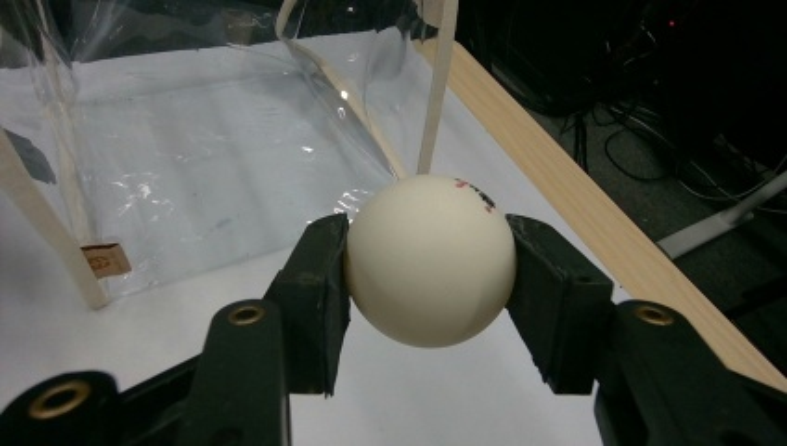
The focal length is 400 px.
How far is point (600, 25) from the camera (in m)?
1.308
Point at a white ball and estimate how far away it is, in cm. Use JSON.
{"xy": [429, 261], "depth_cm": 8.0}
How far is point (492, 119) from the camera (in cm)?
46.5
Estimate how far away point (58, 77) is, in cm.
32.8
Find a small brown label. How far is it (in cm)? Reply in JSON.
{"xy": [108, 261], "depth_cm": 22.8}
